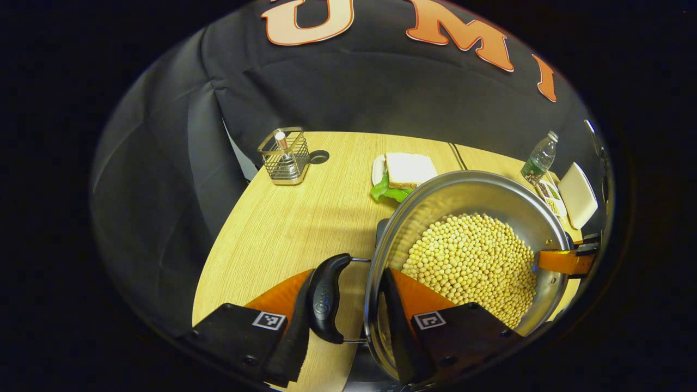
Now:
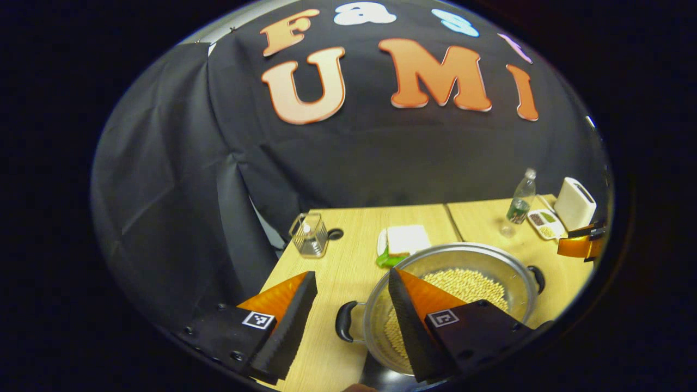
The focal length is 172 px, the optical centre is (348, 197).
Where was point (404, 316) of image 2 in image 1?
on the gripper
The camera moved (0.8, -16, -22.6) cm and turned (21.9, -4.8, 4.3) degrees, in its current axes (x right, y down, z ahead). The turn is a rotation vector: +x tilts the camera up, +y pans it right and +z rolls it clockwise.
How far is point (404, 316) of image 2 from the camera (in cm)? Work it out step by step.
Match in image 1: it moves with the camera, so can't triangulate
Estimated depth: about 8.3 cm
